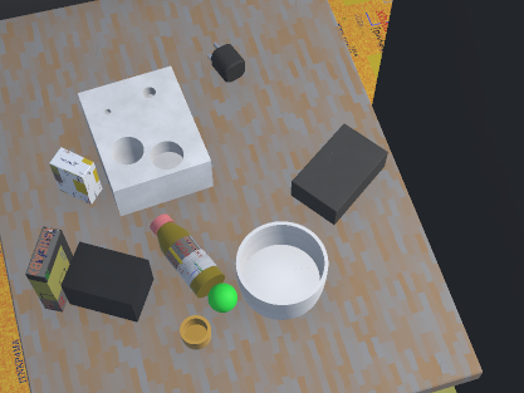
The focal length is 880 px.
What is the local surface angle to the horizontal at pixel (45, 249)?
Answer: about 1°
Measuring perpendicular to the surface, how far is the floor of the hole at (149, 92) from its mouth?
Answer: about 17 millimetres
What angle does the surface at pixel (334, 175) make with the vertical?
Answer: about 90°
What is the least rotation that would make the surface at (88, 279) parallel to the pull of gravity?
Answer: about 90°
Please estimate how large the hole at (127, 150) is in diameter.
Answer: about 43 millimetres
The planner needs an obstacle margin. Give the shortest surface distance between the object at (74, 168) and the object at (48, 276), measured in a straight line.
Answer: about 93 millimetres
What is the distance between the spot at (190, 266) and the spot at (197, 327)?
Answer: about 78 millimetres
